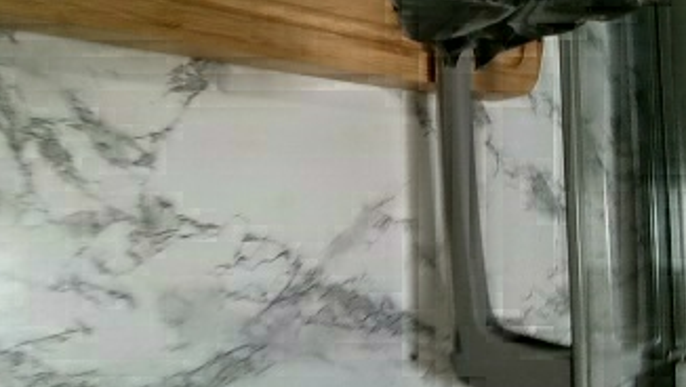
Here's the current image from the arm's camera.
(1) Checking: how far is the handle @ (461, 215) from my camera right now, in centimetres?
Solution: 29.8
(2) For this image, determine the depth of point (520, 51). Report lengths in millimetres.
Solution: 354
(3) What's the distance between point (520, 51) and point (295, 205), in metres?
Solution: 0.159
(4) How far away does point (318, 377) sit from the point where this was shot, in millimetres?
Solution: 292
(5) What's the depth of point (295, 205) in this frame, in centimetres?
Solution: 28.9
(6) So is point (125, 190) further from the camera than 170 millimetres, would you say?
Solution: Yes.
